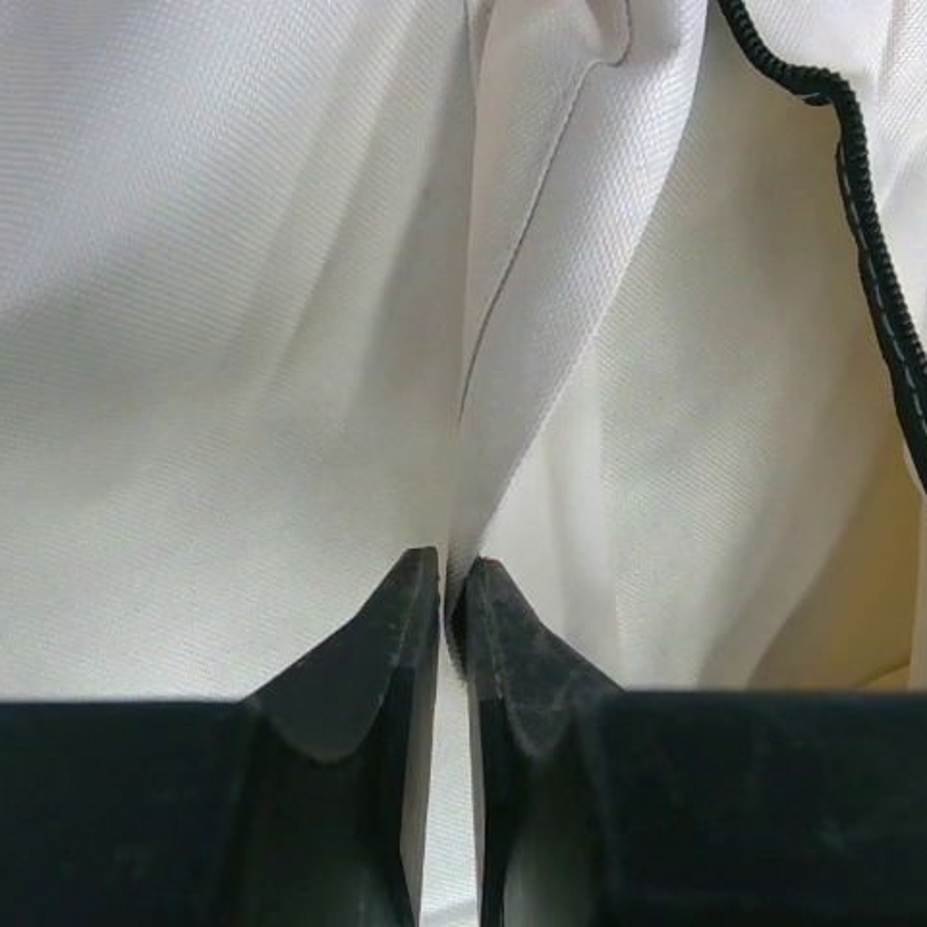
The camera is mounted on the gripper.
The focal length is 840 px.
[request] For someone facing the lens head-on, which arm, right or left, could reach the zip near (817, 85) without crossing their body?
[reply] left
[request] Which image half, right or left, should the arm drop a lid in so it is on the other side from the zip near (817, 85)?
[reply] left
